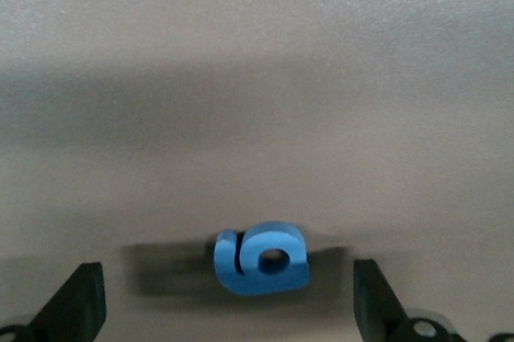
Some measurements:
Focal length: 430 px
- In a straight line, how far is the small blue letter from the fingertips (centimeters)? Reply in plain English.
- 1.8cm from the fingertips.
